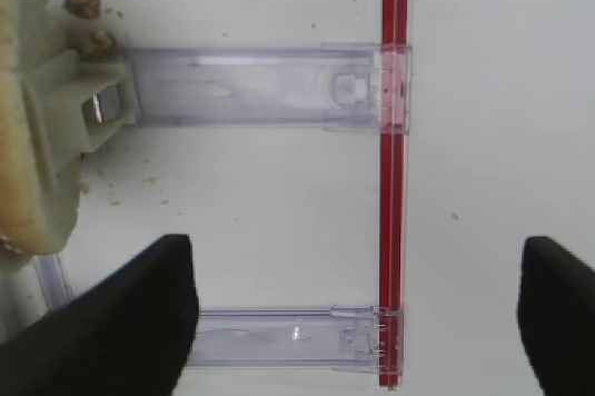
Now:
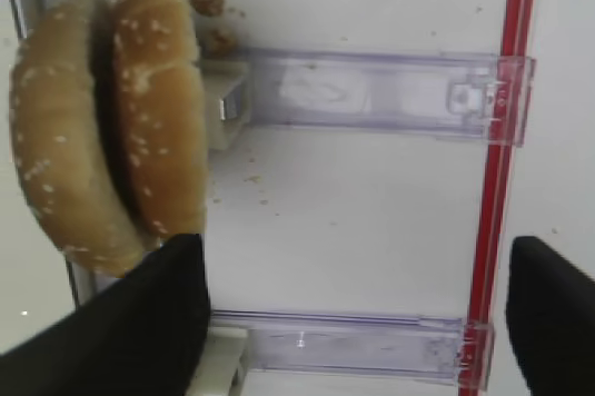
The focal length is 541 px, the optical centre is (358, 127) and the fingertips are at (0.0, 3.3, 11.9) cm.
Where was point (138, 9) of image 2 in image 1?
out of view
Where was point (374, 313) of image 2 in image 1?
[285, 305]
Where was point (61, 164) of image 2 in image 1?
out of view
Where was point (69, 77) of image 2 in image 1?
out of view
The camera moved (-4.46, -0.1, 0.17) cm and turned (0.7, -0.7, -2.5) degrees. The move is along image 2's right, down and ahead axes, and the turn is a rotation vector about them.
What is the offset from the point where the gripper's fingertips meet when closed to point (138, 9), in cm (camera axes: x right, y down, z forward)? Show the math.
Match in image 1: out of view, so can't triangulate
Depth by eye ≈ 14.8 cm
Right of the camera = (x − centre x) × depth ÷ focal length = (138 − 358) × 14.8 ÷ 541 = -6.0 cm
Down from the camera = (y − centre y) × depth ÷ focal length = (9 − 127) × 14.8 ÷ 541 = -3.2 cm
From the fingertips = (right, down, depth) − fingertips = (-6.0, -3.2, 14.8) − (0.0, 3.3, 11.9) = (-6.0, -6.5, 2.9) cm
Would the fingertips close on that exact spot? no
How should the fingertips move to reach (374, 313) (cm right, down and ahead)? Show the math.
Match in image 1: (285, 305)
Lens distortion: small
With the camera's turn undone = (285, 305) rotated by (-0.7, 0.7, 2.5) degrees = (284, 309)
Parallax in x = 284 − 374 = -90 px
Pixels from centre = 284 − 358 = -74 px
Depth = (focal length × move right − pixels from centre × move ahead) ÷ parallax = (541 × (-4.46) − (-74) × 0.17) ÷ (-90) = (-2412.86 − (-12.58)) ÷ (-90) = -2400.28 ÷ (-90) = 26.7 cm
Right of the camera = (x − centre x) × depth ÷ focal length = (374 − 358) × 26.7 ÷ 541 = 0.8 cm
Down from the camera = (y − centre y) × depth ÷ focal length = (313 − 127) × 26.7 ÷ 541 = 9.2 cm
From the fingertips = (right, down, depth) − fingertips = (0.8, 9.2, 26.7) − (0.0, 3.3, 11.9) = (0.8, 5.9, 14.8) cm
Would the fingertips close on that exact spot? no
